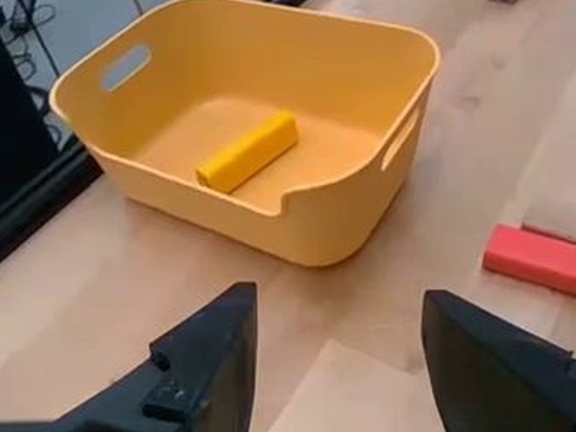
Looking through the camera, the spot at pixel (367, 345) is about 27.2 cm away.
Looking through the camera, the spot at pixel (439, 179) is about 34.6 cm away.
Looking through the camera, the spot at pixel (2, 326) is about 31.1 cm away.
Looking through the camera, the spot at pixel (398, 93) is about 34.4 cm away.
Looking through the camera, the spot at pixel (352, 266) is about 30.7 cm away.
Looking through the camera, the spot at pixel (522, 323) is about 26.9 cm away.
